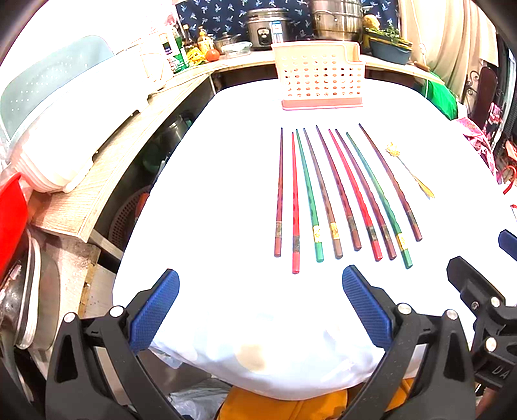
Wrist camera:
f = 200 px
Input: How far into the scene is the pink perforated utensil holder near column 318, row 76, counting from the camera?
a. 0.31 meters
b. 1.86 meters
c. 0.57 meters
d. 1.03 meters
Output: a. 0.31 meters
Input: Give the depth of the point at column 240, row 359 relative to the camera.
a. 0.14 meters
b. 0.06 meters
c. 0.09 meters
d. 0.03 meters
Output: a. 0.14 meters
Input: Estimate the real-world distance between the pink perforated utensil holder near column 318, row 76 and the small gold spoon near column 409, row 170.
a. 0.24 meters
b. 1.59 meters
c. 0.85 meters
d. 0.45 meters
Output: a. 0.24 meters
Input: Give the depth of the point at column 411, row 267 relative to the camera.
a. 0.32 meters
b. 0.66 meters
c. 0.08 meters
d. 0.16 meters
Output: d. 0.16 meters
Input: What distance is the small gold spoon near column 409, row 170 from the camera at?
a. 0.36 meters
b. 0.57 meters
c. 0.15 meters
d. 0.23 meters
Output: d. 0.23 meters
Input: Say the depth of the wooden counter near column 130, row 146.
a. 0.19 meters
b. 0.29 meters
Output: b. 0.29 meters
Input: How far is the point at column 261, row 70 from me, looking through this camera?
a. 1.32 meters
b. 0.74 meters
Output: b. 0.74 meters
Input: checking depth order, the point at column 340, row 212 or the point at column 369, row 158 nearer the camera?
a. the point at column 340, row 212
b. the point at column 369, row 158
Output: a. the point at column 340, row 212
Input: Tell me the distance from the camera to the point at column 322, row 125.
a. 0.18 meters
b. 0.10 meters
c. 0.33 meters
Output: c. 0.33 meters
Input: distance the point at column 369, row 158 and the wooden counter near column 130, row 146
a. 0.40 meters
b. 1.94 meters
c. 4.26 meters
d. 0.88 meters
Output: a. 0.40 meters
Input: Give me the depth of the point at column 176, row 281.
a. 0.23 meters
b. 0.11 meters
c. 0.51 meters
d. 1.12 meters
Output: b. 0.11 meters
